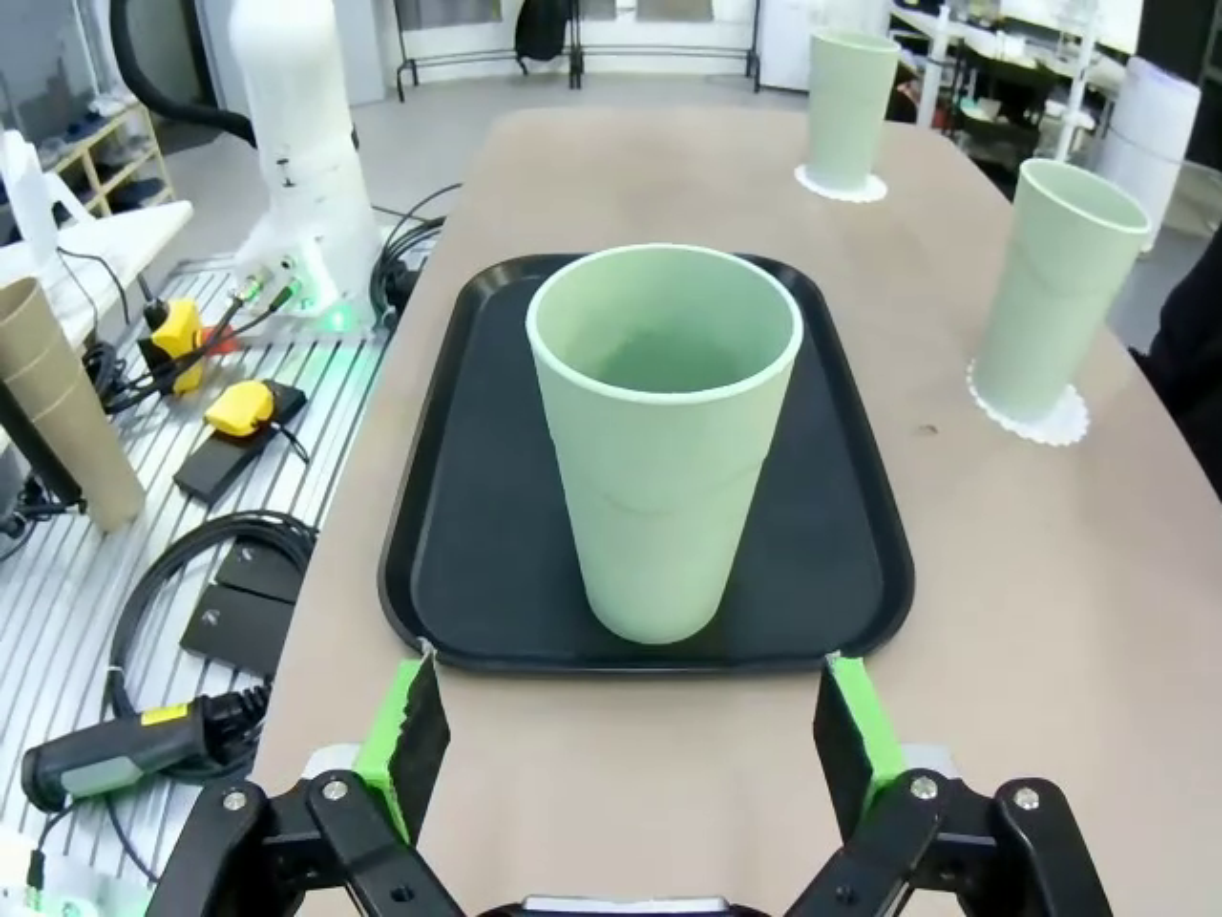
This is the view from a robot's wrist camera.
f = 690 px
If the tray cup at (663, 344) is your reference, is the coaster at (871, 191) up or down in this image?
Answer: up
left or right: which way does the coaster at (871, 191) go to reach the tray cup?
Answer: left
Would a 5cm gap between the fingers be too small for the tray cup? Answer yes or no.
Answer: Yes.
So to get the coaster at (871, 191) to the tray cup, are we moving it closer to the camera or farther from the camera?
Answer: closer
